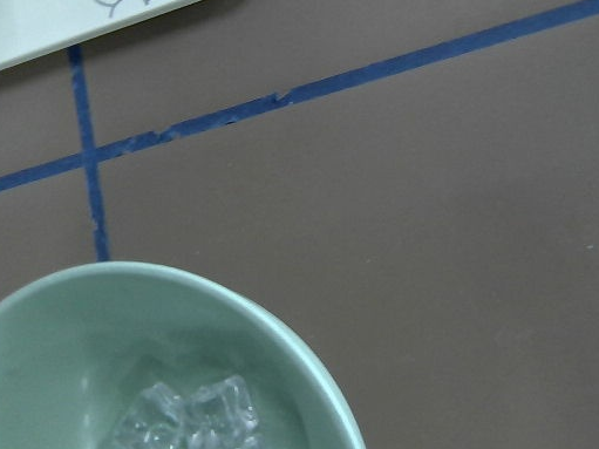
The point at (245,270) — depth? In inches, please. 12.8
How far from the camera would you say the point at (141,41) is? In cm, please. 35.6
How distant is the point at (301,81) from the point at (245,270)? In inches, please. 4.7
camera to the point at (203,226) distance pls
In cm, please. 33.4
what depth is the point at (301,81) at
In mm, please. 325
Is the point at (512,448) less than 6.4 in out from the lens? No
